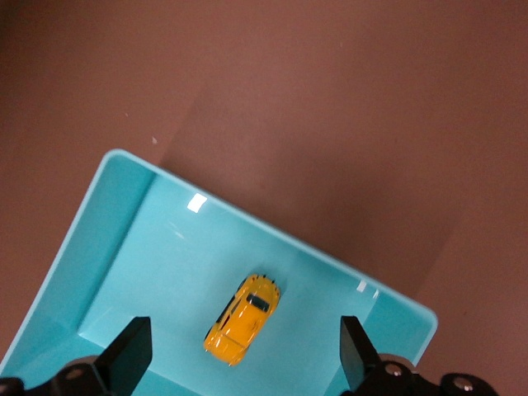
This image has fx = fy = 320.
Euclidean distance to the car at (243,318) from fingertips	16.1 centimeters
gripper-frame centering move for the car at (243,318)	left: 1.2 centimeters, down: 6.7 centimeters
